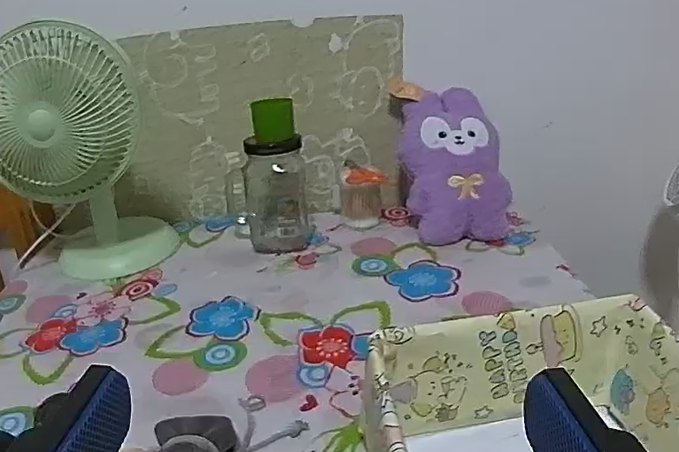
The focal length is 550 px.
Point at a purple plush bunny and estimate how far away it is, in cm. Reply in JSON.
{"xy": [460, 192], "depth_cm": 66.2}
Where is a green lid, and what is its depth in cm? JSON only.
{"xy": [273, 116], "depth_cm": 63.8}
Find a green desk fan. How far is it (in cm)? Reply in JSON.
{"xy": [52, 96], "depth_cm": 52.1}
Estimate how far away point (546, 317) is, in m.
0.33
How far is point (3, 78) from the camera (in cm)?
51.0
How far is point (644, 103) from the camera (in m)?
0.76
